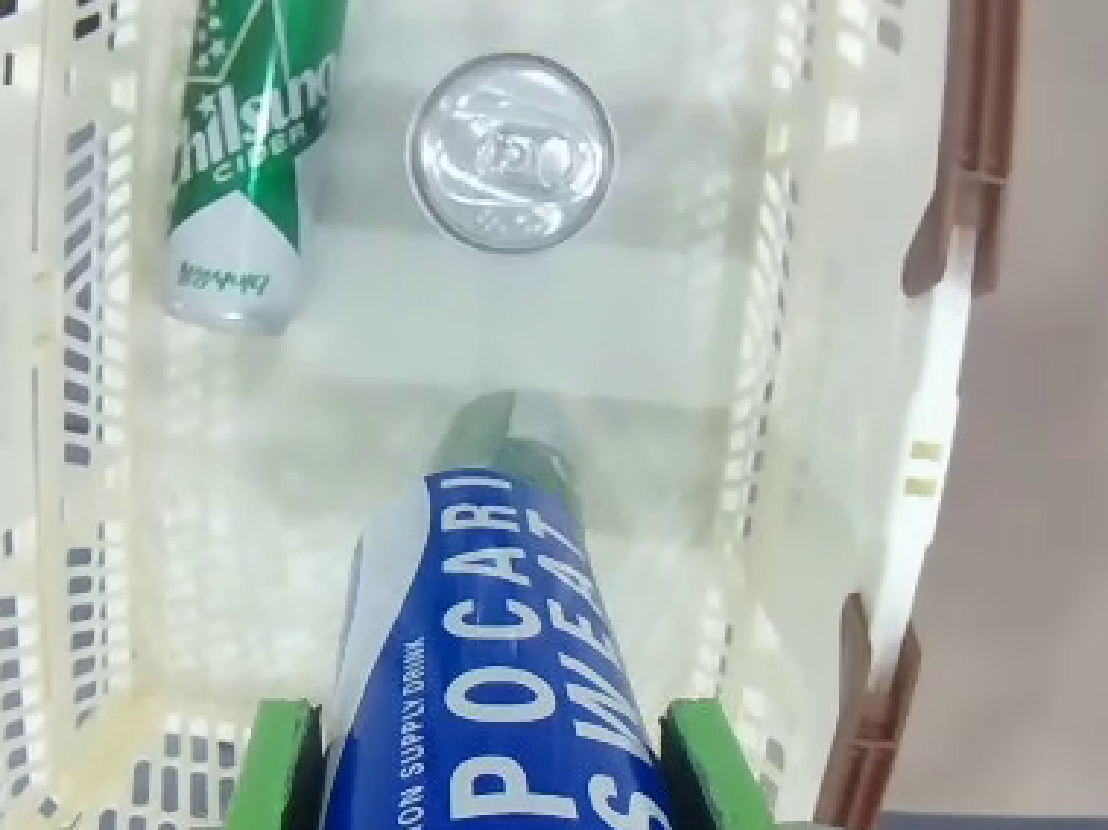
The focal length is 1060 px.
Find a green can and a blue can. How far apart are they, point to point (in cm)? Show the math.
Green can: pixel (249, 135), depth ≈ 33.5 cm
Blue can: pixel (480, 781), depth ≈ 11.6 cm
Offset across the image ≈ 16.1 cm
Depth offset = 33.5 - 11.6 = 21.9 cm
Distance = √(offset across the image² + depth offset²) = √(16.1² + 21.9²) = 27.2 cm
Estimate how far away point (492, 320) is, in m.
0.392
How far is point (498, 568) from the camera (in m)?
0.170
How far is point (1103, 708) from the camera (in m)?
0.406
